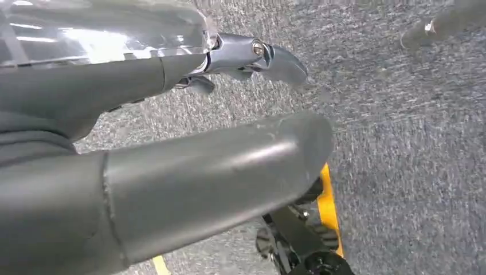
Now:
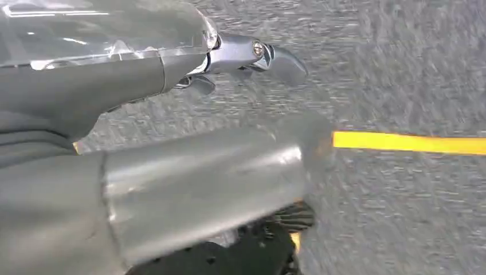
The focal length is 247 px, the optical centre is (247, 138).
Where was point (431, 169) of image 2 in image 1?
[449, 166]
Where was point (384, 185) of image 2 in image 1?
[402, 191]
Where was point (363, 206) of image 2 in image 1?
[386, 217]
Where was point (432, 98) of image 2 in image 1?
[428, 94]
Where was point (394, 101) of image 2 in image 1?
[389, 104]
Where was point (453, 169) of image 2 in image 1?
[473, 161]
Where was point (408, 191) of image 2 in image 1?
[431, 193]
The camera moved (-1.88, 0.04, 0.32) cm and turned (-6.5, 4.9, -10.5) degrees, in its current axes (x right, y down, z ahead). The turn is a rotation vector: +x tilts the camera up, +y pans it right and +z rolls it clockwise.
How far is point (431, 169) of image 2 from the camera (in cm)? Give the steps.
In image 1: (449, 166)
Lens distortion: small
Corrected for the turn = (449, 166) rotated by (6.5, -4.9, 10.5) degrees = (408, 169)
Parallax in x = 408 − 431 = -23 px
Pixels from centre = 408 − 247 = 161 px
Depth = (focal length × move right − pixels from centre × move ahead) / parallax = (247 × (-1.88) − 161 × 0.32) / (-23) = (-464.36 − 51.52) / (-23) = -515.88 / (-23) = 22.4 cm
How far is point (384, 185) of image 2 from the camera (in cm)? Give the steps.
In image 1: (402, 191)
Lens distortion: small
Corrected for the turn = (402, 191) rotated by (6.5, -4.9, 10.5) degrees = (362, 184)
Parallax in x = 362 − 384 = -22 px
Pixels from centre = 362 − 247 = 115 px
Depth = (focal length × move right − pixels from centre × move ahead) / parallax = (247 × (-1.88) − 115 × 0.32) / (-22) = (-464.36 − 36.8) / (-22) = -501.16 / (-22) = 22.8 cm
